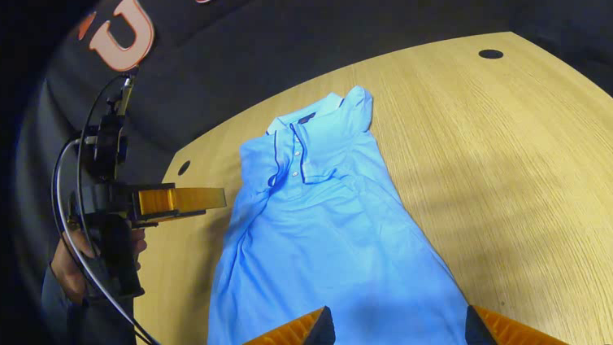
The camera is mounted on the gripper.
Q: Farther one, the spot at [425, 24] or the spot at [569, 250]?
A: The spot at [425, 24].
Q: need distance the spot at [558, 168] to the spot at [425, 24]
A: Roughly 49.1 centimeters.
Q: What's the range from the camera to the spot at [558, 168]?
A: Roughly 18.4 centimeters.
